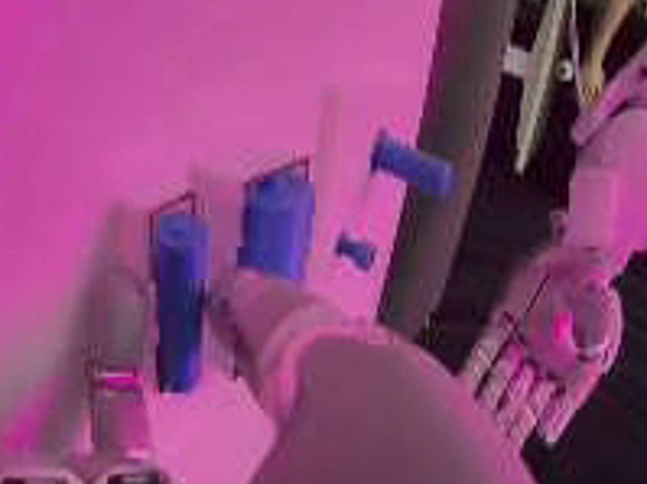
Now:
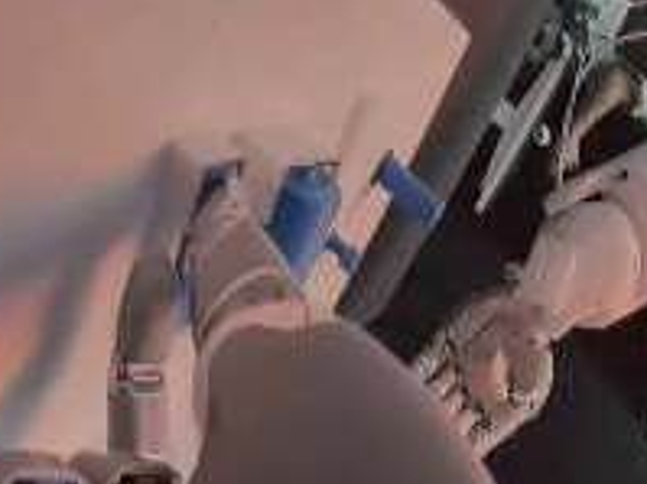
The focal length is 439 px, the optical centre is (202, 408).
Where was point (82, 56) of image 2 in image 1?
[10, 143]
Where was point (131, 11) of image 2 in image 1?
[45, 87]
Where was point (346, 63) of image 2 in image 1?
[301, 58]
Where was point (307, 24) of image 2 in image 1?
[240, 34]
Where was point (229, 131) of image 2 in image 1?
[181, 165]
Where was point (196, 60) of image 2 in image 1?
[127, 108]
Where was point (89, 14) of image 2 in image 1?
[5, 105]
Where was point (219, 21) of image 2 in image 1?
[140, 64]
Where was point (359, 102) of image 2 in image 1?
[331, 93]
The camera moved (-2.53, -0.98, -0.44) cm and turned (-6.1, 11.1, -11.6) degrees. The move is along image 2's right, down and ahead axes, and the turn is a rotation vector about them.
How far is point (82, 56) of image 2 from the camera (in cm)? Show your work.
Match in image 1: (10, 143)
Lens distortion: too large to triangulate
Depth ≈ 8.3 cm
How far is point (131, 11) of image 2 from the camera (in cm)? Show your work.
Match in image 1: (45, 87)
Lens distortion: too large to triangulate
Depth ≈ 8.3 cm
